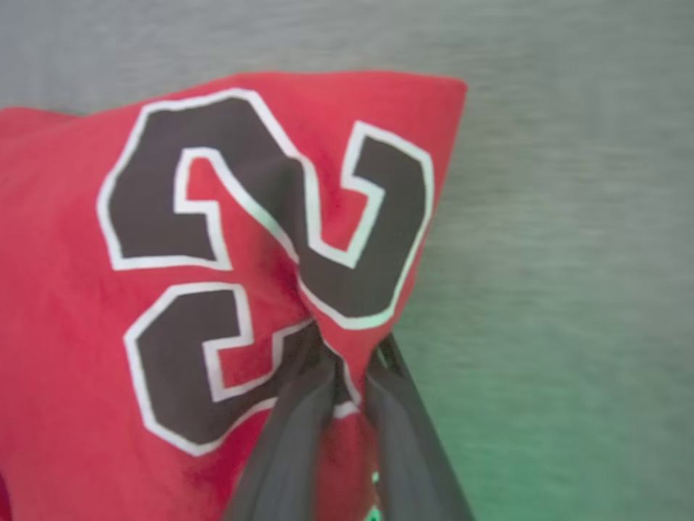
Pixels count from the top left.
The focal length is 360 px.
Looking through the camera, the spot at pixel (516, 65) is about 10.7 centimeters away.
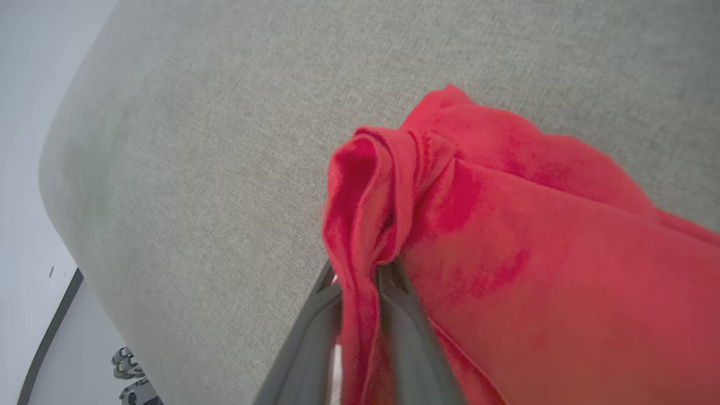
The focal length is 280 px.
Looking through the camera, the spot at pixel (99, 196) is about 24.5 centimeters away.
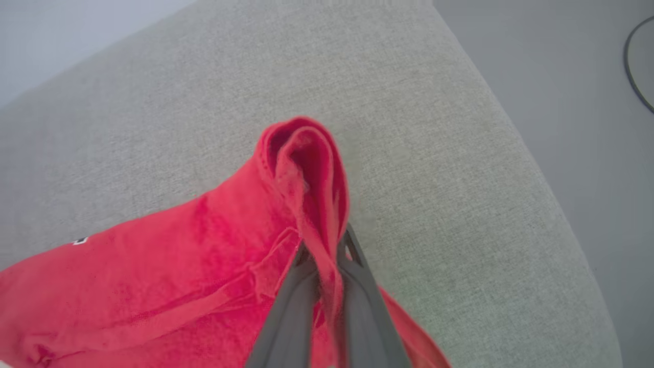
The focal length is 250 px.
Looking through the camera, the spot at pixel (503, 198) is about 16.4 centimeters away.
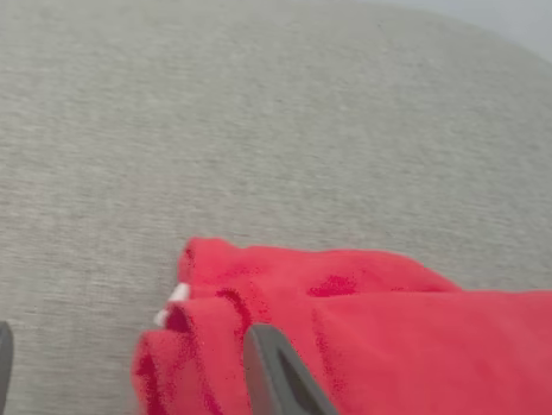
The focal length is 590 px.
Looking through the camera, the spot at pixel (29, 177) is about 19.6 centimeters away.
